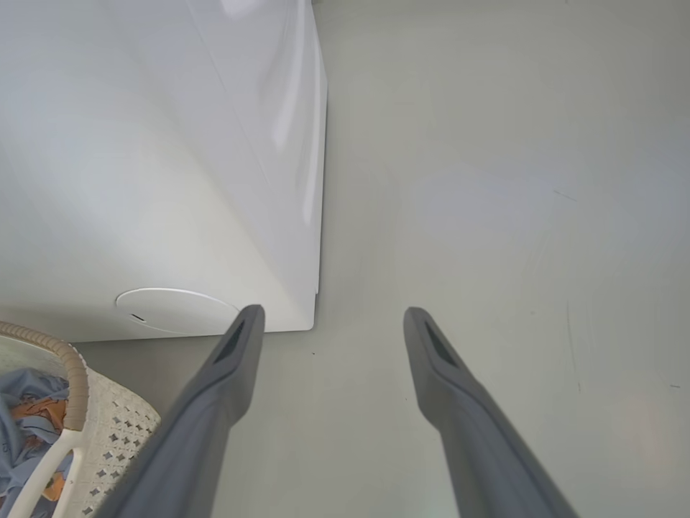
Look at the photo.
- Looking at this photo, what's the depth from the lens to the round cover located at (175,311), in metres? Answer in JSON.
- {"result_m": 0.318}
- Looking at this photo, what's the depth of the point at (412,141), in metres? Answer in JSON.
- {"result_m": 0.511}
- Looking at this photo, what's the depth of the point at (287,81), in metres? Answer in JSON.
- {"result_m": 0.338}
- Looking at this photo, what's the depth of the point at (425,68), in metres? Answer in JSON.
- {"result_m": 0.589}
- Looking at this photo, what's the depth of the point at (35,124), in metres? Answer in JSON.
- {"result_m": 0.150}
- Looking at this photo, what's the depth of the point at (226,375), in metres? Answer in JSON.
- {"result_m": 0.093}
